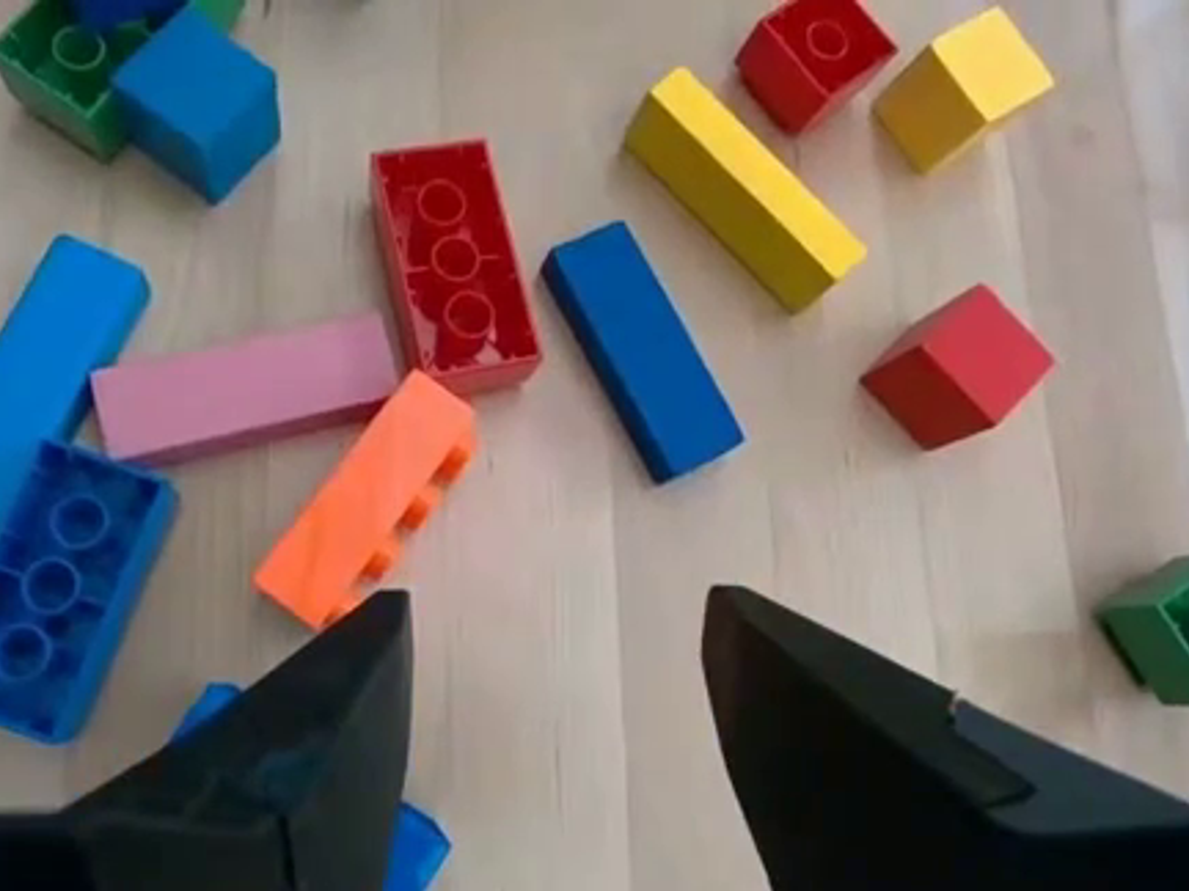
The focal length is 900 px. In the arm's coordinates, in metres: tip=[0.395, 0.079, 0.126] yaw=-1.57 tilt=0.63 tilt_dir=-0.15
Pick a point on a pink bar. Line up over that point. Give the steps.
Pink bar: pixel (199, 402)
Going straight down, the gripper lands at: (453, 693)
Error right in the image: about -0.067 m
Error up in the image: about 0.070 m
Image right, in the arm's axes = (cos(yaw), sin(yaw)) = (cos(-1.57), sin(-1.57)) = (0.001, -1.000)
Image up, in the arm's axes = (-sin(yaw), cos(yaw)) = (1.000, 0.001)
Move = error right * image right + error up * image up = -0.067 * (0.001, -1.000) + 0.070 * (1.000, 0.001) = (0.070, 0.067) m
Target = tip + move = (0.395, 0.079) + (0.070, 0.067) = (0.465, 0.146) m
Distance to move = sqrt(0.070^2 + 0.067^2) = 0.097 m
Already lined up (within 0.02 m)? 0.097 >= 0.02, so no
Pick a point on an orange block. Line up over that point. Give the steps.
Orange block: pixel (375, 499)
Going straight down, the gripper lands at: (453, 693)
Error right in the image: about -0.022 m
Error up in the image: about 0.043 m
Image right, in the arm's axes = (cos(yaw), sin(yaw)) = (cos(-1.57), sin(-1.57)) = (0.001, -1.000)
Image up, in the arm's axes = (-sin(yaw), cos(yaw)) = (1.000, 0.001)
Move = error right * image right + error up * image up = -0.022 * (0.001, -1.000) + 0.043 * (1.000, 0.001) = (0.043, 0.022) m
Target = tip + move = (0.395, 0.079) + (0.043, 0.022) = (0.438, 0.101) m
Distance to move = sqrt(0.043^2 + 0.022^2) = 0.048 m
Already lined up (within 0.02 m)? 0.048 >= 0.02, so no
